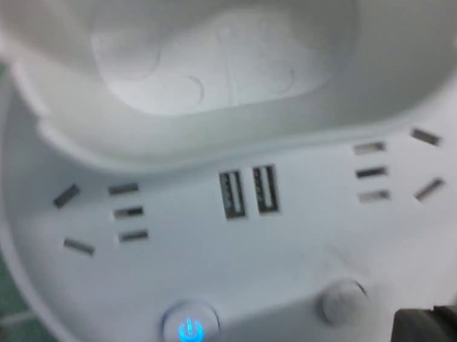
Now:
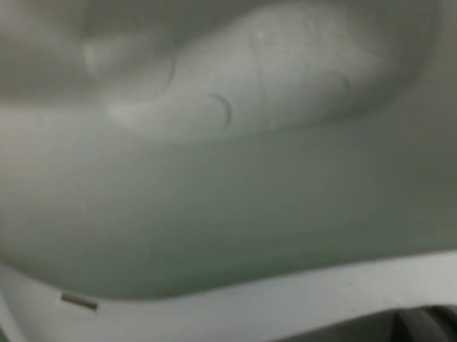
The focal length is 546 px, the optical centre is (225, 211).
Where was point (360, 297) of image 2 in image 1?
[306, 244]
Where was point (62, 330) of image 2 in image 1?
[63, 270]
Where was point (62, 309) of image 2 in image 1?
[64, 251]
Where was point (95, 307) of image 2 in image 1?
[91, 249]
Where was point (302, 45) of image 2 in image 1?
[257, 40]
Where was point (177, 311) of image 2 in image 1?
[159, 254]
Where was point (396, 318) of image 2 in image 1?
on the gripper
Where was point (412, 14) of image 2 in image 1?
[339, 18]
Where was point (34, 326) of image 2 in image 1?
[39, 268]
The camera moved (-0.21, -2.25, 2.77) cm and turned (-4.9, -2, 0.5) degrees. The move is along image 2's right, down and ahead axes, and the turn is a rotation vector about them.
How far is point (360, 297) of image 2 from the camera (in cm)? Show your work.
Match in image 1: (306, 244)
Lens distortion: small
Without the rotation = (306, 244) rotated by (4.9, 2, -0.5) degrees = (326, 197)
Parallax in y = 197 - 297 = -100 px
Pixels from centre = 197 - 211 = -14 px
Depth = (focal length · move down - pixels from centre · move ahead) / parallax = (546 · (-2.25) - (-14) · 2.77) / (-100) = (-1228.5 - (-38.78)) / (-100) = -1189.72 / (-100) = 11.9 cm
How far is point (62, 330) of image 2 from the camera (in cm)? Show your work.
Match in image 1: (63, 270)
Lens distortion: small
Without the rotation = (63, 270) rotated by (4.9, 2, -0.5) degrees = (85, 224)
Parallax in y = 224 - 330 = -106 px
Pixels from centre = 224 - 211 = 13 px
Depth = (focal length · move down - pixels from centre · move ahead) / parallax = (546 · (-2.25) - 13 · 2.77) / (-106) = (-1228.5 - 36.01) / (-106) = -1264.51 / (-106) = 11.9 cm
